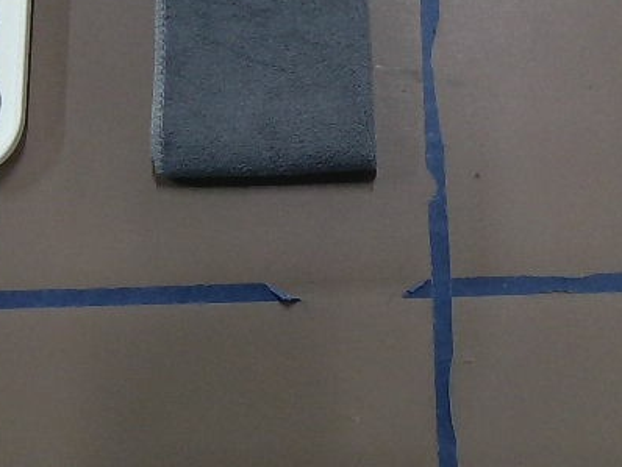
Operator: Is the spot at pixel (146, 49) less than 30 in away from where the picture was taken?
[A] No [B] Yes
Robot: B
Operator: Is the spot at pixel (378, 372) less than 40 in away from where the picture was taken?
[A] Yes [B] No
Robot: A
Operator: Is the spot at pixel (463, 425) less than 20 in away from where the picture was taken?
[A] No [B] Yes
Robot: B
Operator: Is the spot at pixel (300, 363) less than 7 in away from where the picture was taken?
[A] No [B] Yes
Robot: A
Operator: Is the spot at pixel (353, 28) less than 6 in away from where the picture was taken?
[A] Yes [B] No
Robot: B
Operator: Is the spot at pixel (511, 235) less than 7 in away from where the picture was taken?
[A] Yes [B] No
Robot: B
